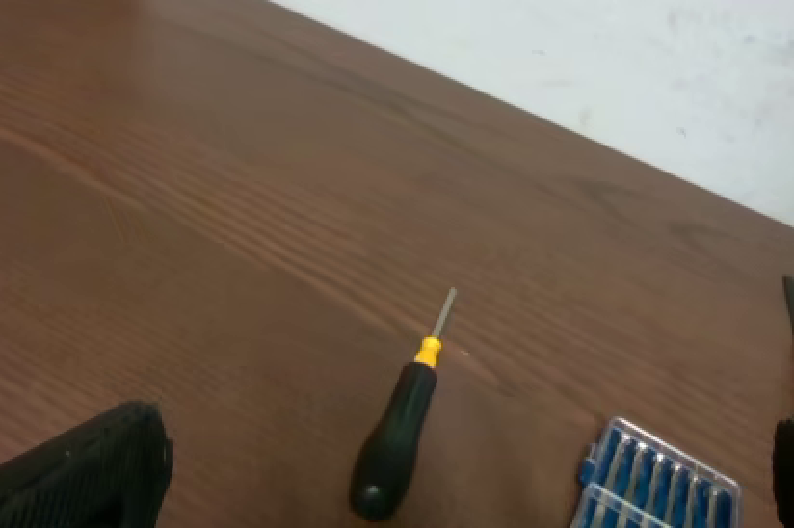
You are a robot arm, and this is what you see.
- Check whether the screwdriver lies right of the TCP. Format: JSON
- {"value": false}
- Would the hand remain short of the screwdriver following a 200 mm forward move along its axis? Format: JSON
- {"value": false}
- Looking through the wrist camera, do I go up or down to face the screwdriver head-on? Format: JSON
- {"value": "down"}
